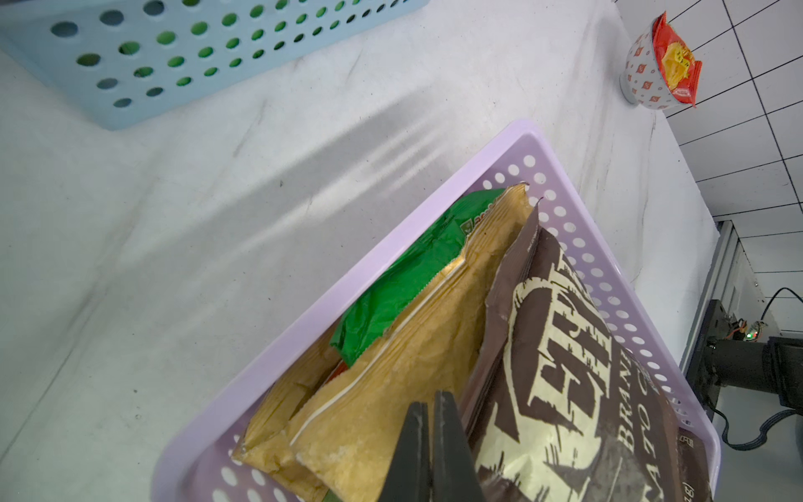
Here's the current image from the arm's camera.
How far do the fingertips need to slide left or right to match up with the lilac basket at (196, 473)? 8 centimeters to the left.
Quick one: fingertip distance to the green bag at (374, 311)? 6 centimeters.
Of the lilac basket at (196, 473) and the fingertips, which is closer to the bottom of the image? The lilac basket at (196, 473).
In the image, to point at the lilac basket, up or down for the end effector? Down.
